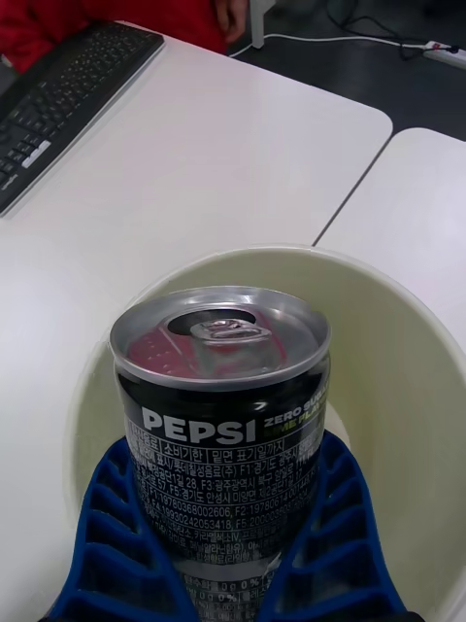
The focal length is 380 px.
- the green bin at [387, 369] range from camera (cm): 24.2
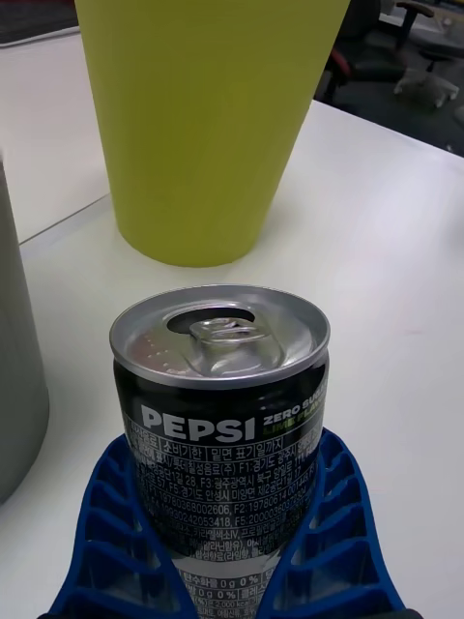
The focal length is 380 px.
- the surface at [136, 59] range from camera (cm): 23.1
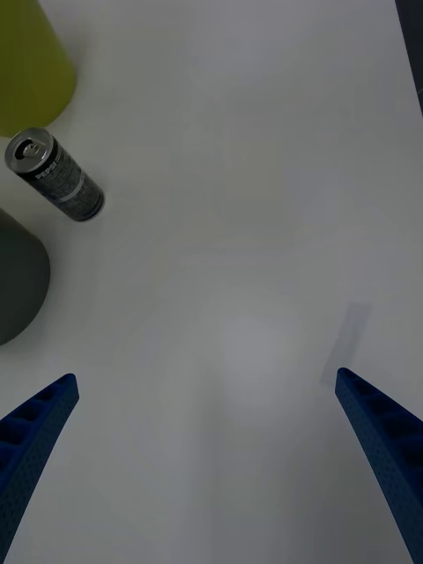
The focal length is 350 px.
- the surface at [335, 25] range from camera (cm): 42.2
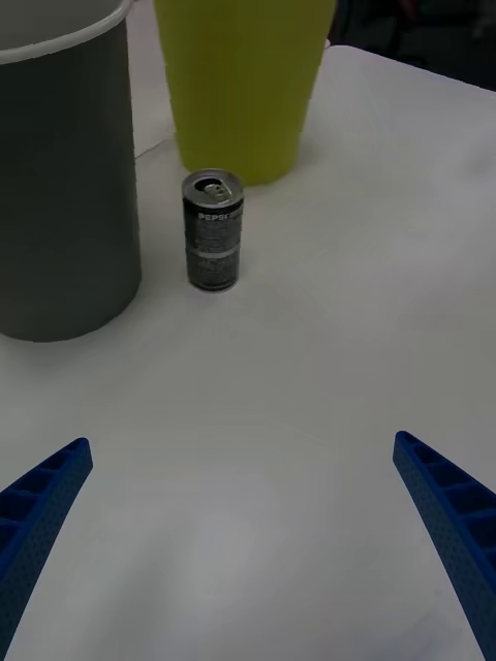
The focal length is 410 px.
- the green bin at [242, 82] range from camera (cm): 40.3
